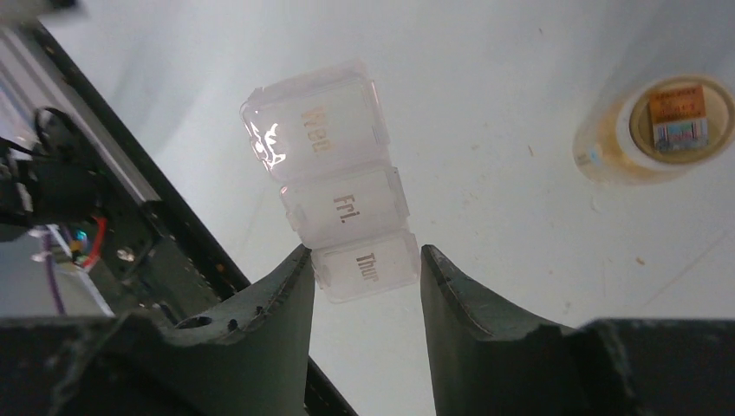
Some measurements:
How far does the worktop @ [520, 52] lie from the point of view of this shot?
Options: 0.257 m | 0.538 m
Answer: 0.257 m
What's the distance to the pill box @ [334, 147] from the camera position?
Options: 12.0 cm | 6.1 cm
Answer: 12.0 cm
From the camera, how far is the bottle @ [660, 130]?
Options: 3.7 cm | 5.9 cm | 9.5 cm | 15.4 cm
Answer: 15.4 cm
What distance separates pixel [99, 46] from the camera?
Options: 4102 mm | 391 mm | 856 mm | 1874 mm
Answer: 391 mm
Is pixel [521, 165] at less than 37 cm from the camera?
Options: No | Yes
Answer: Yes
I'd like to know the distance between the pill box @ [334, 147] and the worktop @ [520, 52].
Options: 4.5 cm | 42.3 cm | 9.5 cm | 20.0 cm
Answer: 20.0 cm
